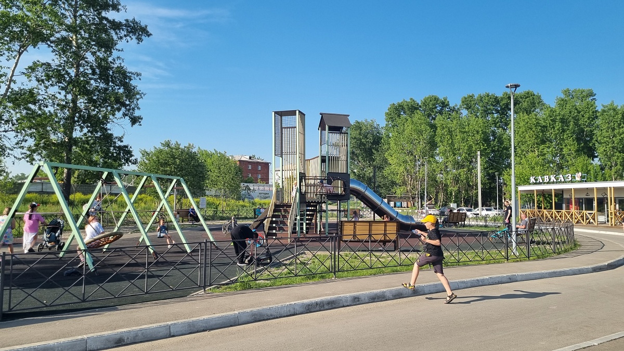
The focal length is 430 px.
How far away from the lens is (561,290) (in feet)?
32.2

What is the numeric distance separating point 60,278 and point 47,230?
657 cm

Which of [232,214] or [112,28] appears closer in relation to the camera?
[112,28]

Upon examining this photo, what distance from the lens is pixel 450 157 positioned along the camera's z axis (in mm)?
67062

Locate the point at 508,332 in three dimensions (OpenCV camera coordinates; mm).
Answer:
(2958, 2352, 6508)

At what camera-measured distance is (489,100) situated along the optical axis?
77500 millimetres

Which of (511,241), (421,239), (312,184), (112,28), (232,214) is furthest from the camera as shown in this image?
(232,214)

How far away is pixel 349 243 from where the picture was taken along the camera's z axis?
1770cm

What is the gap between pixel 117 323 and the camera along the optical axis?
6.60 metres

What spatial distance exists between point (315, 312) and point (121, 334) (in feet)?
11.1

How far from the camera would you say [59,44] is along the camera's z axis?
2395cm

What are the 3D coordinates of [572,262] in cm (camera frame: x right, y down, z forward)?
(819, 273, 1363)

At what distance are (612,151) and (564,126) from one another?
6.61m

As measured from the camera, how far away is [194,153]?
45625mm

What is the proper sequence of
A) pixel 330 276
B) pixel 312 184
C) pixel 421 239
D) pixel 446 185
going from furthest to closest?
pixel 446 185 > pixel 312 184 > pixel 330 276 > pixel 421 239

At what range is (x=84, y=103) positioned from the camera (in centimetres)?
2536

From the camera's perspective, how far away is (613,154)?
5719 cm

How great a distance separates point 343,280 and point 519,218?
16.7m

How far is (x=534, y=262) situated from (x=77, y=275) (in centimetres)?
1303

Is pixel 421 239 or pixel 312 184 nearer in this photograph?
pixel 421 239

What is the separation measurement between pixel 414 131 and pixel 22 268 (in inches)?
2417

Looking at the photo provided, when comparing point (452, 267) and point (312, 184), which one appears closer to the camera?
point (452, 267)

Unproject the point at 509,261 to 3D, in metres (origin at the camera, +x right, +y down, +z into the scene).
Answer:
(6.36, 2.76, 13.92)
